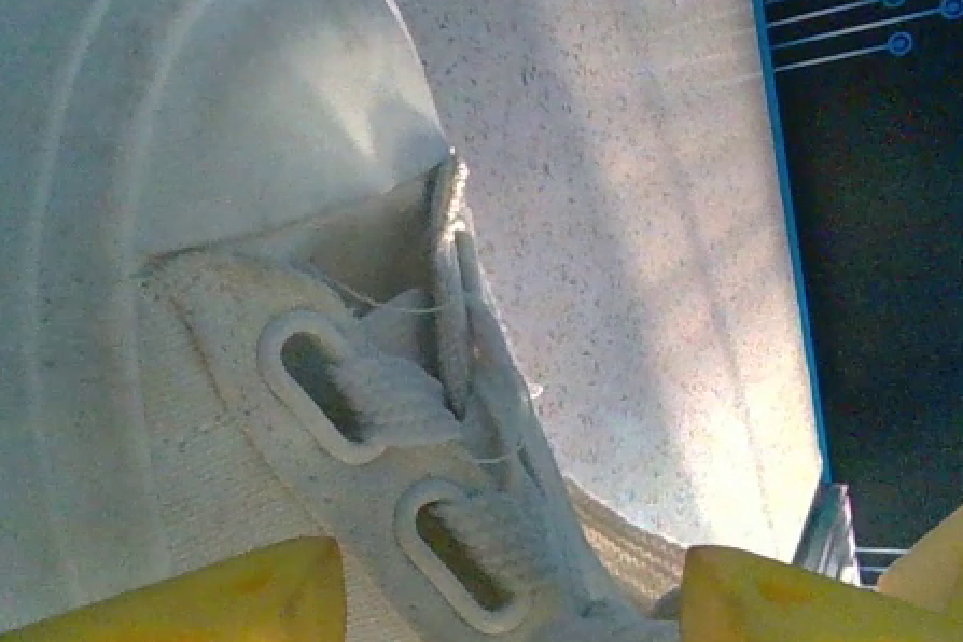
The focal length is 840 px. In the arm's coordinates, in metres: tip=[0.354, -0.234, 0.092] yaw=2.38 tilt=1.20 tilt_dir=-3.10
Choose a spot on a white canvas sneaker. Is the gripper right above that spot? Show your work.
White canvas sneaker: at (177, 326)
Spot straight below the gripper: (71, 561)
Gap right in the image ≈ -0.019 m (measured in the arm's xy plane; from this camera angle, the point appears right of the landing spot)
Gap up in the image ≈ 0.030 m
Image right, in the arm's axes = (cos(yaw), sin(yaw)) = (cos(2.38), sin(2.38)) = (-0.724, 0.690)
Image up, in the arm's axes = (-sin(yaw), cos(yaw)) = (-0.690, -0.724)
Move = gap right × image right + gap up × image up = -0.019 × (-0.724, 0.690) + 0.030 × (-0.690, -0.724) = (-0.007, -0.035) m
New position = tip + move = (0.354, -0.234) + (-0.007, -0.035) = (0.347, -0.269) m
Length of the move = √((-0.007)² + (-0.035)²) = 0.036 m
Lined up (within 0.02 m)? 0.036 ≥ 0.02, so no
